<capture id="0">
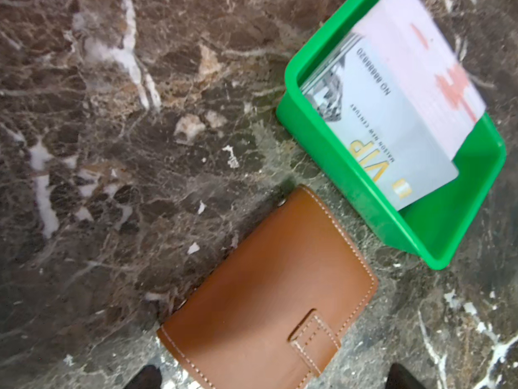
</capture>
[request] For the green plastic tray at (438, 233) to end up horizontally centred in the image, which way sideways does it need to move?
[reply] left
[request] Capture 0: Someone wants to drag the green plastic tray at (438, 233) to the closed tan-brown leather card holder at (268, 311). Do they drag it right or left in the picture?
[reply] left
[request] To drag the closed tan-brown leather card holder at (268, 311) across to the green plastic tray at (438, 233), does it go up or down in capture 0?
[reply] up
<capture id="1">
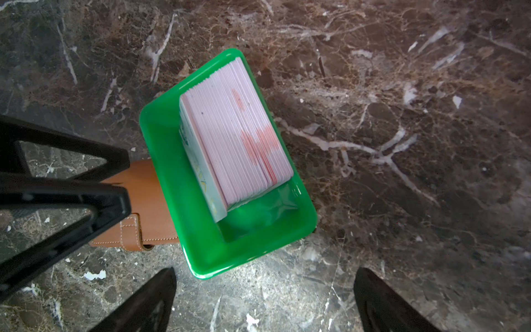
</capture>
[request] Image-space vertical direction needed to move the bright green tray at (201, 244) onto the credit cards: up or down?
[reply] up
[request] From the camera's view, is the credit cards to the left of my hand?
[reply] yes
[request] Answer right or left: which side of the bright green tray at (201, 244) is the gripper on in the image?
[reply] right
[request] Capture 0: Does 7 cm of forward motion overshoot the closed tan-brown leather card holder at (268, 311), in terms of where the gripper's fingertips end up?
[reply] yes
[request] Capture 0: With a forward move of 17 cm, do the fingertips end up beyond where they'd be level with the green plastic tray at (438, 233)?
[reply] yes
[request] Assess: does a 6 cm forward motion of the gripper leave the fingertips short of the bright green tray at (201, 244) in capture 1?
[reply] no
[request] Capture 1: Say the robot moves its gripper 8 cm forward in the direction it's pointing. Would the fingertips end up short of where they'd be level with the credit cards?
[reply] no
